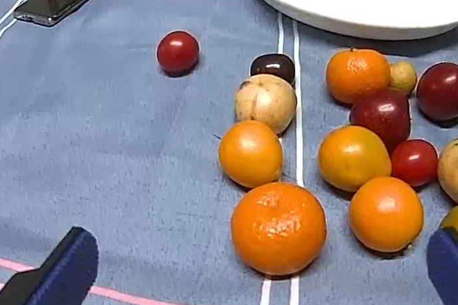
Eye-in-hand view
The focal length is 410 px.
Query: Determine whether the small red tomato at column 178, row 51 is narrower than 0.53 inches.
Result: No
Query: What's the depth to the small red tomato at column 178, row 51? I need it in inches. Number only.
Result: 11.7
